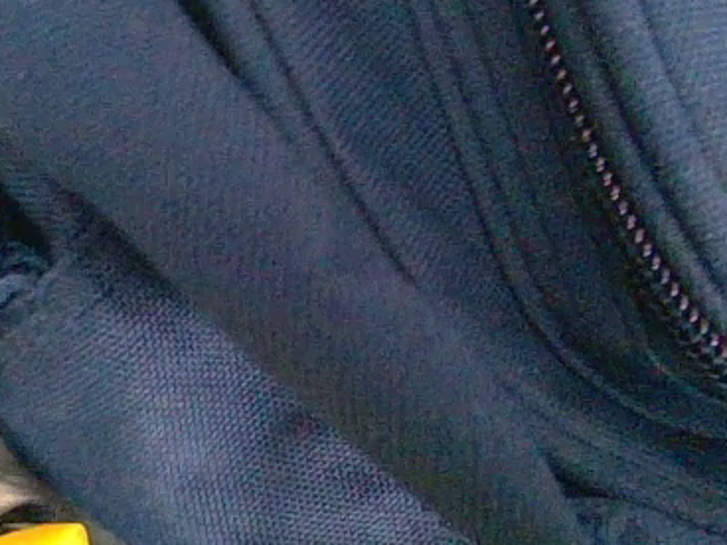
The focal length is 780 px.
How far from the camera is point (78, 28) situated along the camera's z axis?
8.1cm

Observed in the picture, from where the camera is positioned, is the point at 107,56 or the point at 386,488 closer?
the point at 107,56

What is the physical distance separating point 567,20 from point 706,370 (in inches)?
1.64

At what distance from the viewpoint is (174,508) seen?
0.10 m

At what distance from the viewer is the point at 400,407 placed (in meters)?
0.08

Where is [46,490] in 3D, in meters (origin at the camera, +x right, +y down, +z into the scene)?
(-0.051, 0.035, 0.119)

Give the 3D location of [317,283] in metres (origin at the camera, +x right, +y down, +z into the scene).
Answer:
(-0.005, 0.001, 0.081)

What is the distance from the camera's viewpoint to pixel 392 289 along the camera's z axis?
0.08 meters

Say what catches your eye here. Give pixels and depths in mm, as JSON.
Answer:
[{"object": "zipper", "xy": [603, 200], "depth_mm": 89}]

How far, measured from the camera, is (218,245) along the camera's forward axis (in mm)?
82

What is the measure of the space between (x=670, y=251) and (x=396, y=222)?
0.096 ft

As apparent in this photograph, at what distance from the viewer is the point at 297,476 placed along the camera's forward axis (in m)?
0.10

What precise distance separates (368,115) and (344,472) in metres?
0.04

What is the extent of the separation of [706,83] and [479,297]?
0.03 m

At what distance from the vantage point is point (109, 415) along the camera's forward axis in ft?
0.32

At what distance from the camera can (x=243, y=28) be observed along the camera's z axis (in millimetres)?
86

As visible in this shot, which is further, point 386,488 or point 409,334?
point 386,488
